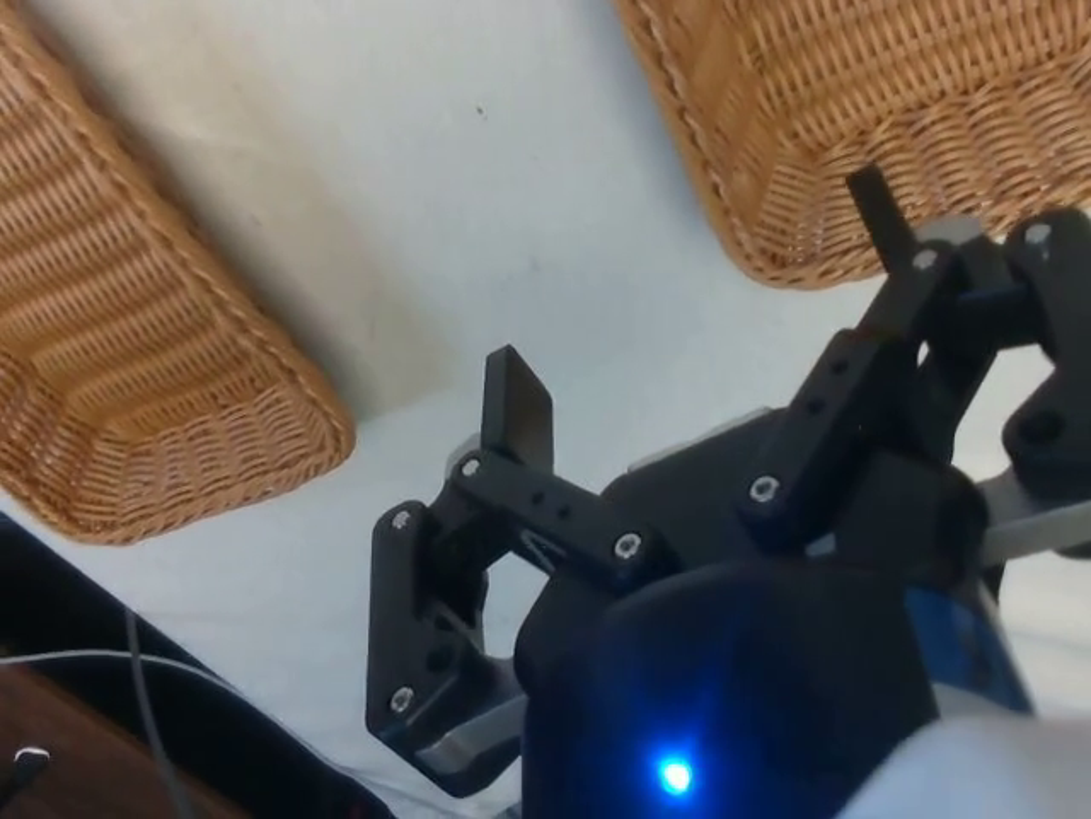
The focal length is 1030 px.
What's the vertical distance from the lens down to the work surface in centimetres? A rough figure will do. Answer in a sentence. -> The lens's height over the work surface is 41 cm.
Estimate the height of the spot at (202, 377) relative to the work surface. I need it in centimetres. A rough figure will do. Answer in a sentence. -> Relative to the work surface, the height of the spot at (202, 377) is 2 cm.
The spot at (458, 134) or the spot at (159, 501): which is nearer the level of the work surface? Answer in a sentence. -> The one that's lower is the spot at (458, 134).
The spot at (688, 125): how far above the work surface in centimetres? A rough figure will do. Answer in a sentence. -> The spot at (688, 125) is 6 cm above the work surface.
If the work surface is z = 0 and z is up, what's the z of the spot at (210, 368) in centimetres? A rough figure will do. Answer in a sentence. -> The spot at (210, 368) is 2 cm above the work surface.
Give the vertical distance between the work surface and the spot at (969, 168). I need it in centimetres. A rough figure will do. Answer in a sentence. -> The spot at (969, 168) is 3 cm above the work surface.
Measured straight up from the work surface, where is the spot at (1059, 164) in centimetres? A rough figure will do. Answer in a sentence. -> The spot at (1059, 164) is 4 cm above the work surface.
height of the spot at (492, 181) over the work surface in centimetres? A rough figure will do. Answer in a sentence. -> The spot at (492, 181) is 0 cm above the work surface.
